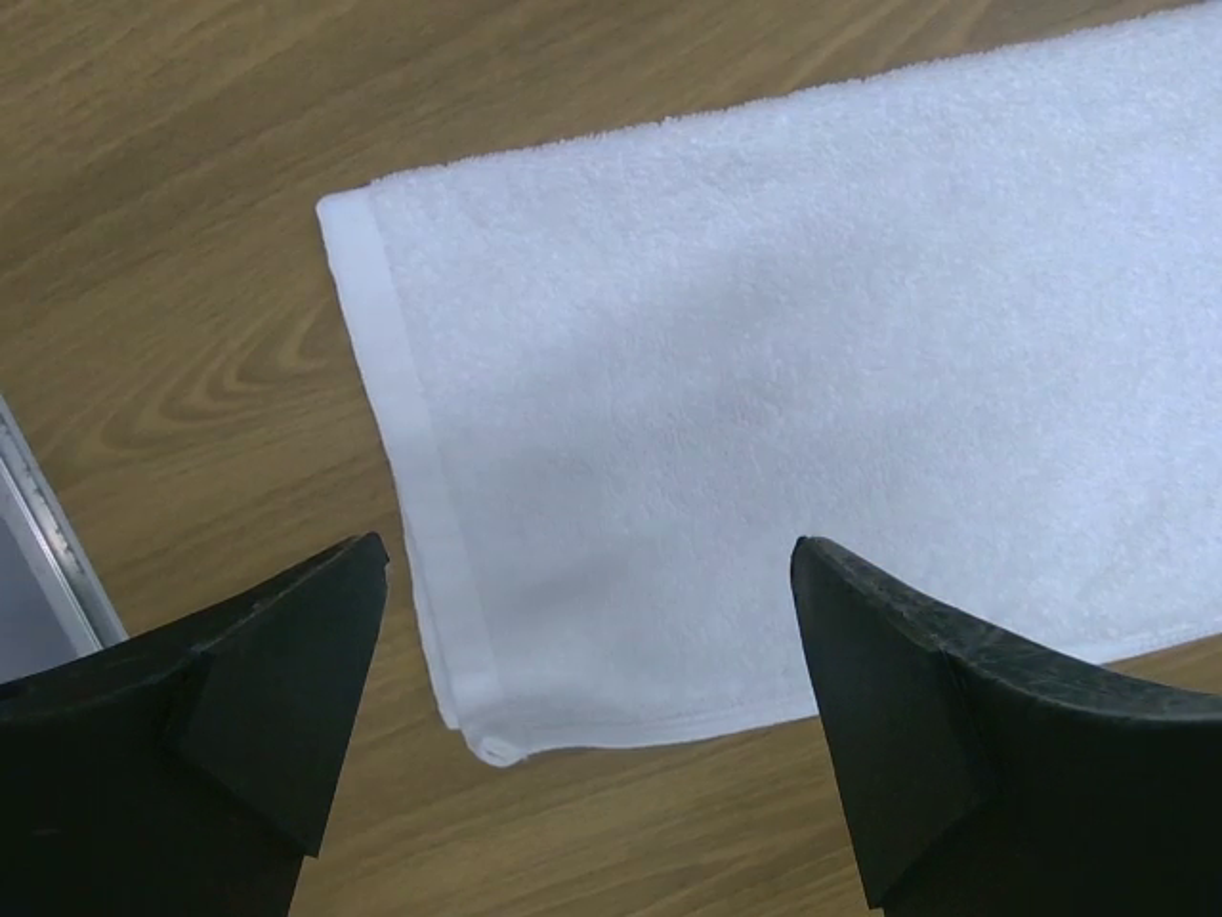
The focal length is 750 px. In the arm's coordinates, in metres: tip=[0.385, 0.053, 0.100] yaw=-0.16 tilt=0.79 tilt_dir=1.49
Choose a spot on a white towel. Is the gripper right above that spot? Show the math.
White towel: at (898, 314)
Going straight down, the gripper lands at: (619, 493)
Gap right in the image ≈ 0.083 m
Gap up in the image ≈ 0.053 m
Image right, in the arm's axes = (cos(yaw), sin(yaw)) = (cos(-0.16), sin(-0.16)) = (0.987, -0.159)
Image up, in the arm's axes = (-sin(yaw), cos(yaw)) = (0.159, 0.987)
Move = gap right × image right + gap up × image up = 0.083 × (0.987, -0.159) + 0.053 × (0.159, 0.987) = (0.090, 0.039) m
Goal = tip + move = (0.385, 0.053) + (0.090, 0.039) = (0.475, 0.092) m
Distance to move = √(0.090² + 0.039²) = 0.098 m
Lined up (within 0.02 m)? 0.098 ≥ 0.02, so no
